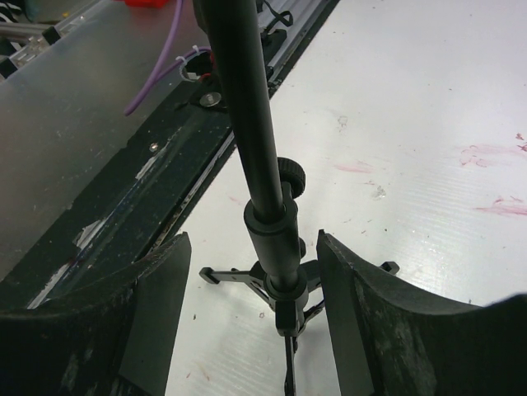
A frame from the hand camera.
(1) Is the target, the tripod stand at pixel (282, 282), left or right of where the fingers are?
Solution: Right.
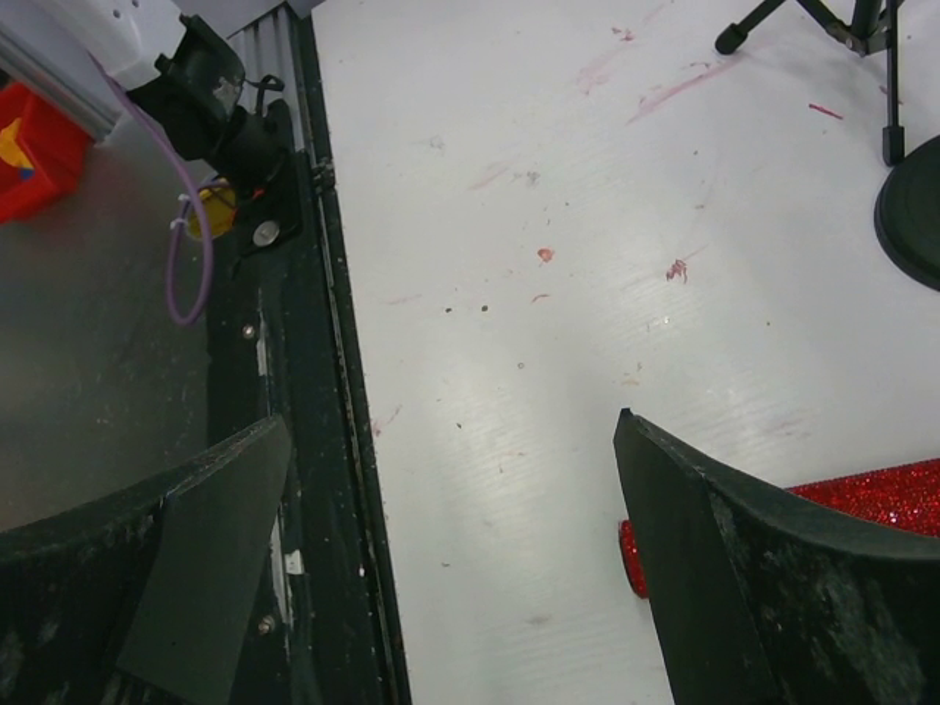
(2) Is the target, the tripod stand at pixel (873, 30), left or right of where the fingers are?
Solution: Right.
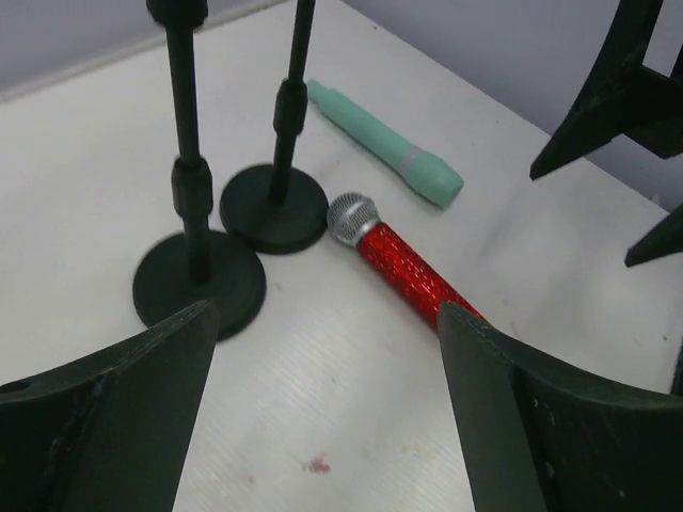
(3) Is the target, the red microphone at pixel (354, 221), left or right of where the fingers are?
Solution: Right.
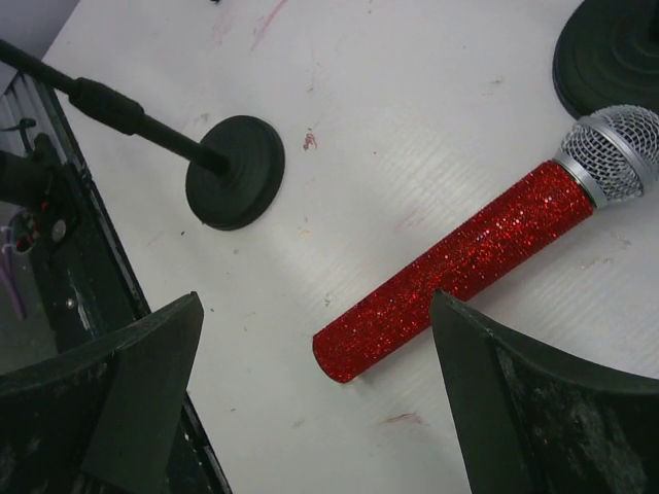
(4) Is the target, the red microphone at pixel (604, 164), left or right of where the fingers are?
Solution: Right.
